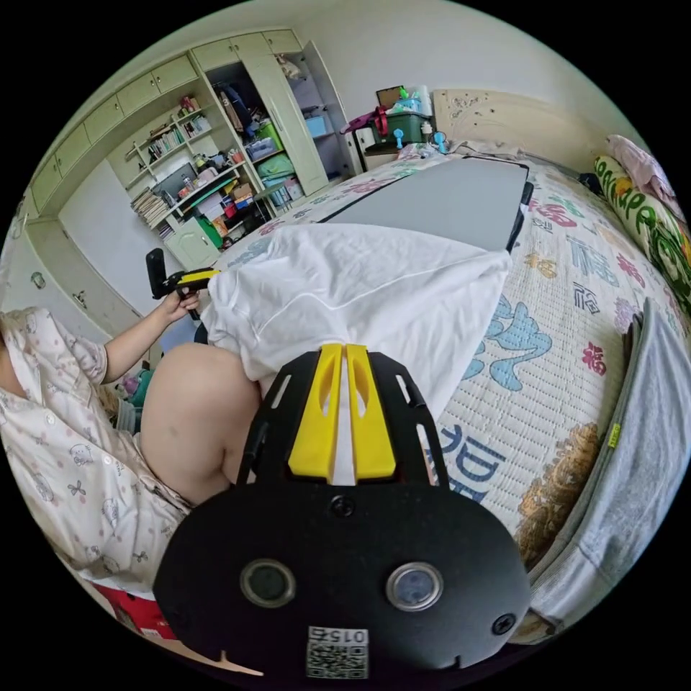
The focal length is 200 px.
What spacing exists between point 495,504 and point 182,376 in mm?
519

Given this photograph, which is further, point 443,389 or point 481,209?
point 481,209

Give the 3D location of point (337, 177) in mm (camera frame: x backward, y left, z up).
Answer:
(-3197, 173, 3506)

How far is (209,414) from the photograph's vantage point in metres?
0.295

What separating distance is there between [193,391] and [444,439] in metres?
0.403

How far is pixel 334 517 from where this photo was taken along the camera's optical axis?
0.043 meters

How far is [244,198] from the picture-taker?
2.543m

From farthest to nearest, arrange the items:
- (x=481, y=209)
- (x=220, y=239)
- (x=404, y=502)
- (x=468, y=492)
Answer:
(x=220, y=239)
(x=481, y=209)
(x=468, y=492)
(x=404, y=502)

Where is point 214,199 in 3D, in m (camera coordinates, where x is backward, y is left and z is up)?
(-2.403, 2.217, 2.576)

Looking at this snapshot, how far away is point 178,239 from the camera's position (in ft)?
7.243

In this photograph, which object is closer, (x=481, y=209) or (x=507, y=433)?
(x=507, y=433)

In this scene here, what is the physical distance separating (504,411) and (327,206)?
3.891 feet

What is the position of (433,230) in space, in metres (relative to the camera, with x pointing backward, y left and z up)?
(-0.516, -0.260, 0.366)

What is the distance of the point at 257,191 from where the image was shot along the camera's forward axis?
2545 mm

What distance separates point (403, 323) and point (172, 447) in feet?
1.577

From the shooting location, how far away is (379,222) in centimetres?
62.1

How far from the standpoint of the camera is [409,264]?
414 millimetres

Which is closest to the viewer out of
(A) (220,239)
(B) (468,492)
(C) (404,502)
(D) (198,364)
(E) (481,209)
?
(C) (404,502)

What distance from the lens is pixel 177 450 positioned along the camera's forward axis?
0.269 meters

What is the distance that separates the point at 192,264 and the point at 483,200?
148.32 inches

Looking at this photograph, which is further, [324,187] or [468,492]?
[324,187]

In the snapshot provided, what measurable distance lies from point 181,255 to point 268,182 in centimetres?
187.6

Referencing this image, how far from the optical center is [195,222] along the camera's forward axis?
7.381 feet
